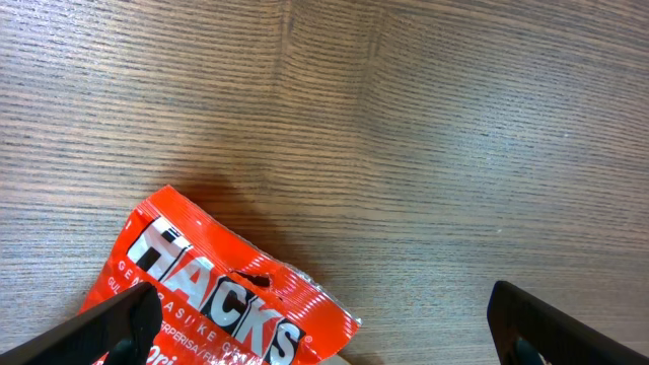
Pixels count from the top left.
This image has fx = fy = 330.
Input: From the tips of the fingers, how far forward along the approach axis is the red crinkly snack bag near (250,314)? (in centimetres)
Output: roughly 3.0 centimetres
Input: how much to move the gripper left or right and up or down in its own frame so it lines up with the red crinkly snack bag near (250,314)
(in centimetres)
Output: left by 3.0 centimetres; down by 3.9 centimetres
